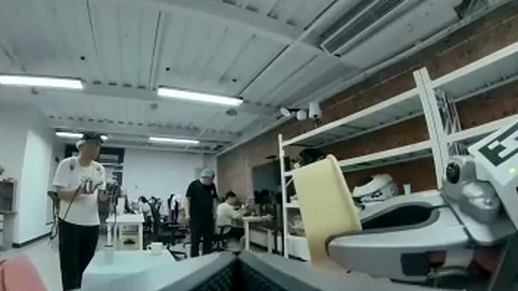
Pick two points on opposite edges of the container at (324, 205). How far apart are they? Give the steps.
Actual span ~ 4.9 cm
Opposite edges: (301, 217), (354, 204)
Apparent span = sqrt((354 - 301)**2 + (217 - 204)**2) = 55 px
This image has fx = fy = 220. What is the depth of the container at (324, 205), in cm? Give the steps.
Distance = focal length * actual span / apparent span = 220 * 4.9 / 55 = 19.6 cm
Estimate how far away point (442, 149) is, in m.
1.295
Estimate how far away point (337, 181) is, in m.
0.196
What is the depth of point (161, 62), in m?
2.950
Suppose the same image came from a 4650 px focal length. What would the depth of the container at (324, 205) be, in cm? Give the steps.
Distance = focal length * actual span / apparent span = 4650 * 4.9 / 55 = 414.3 cm
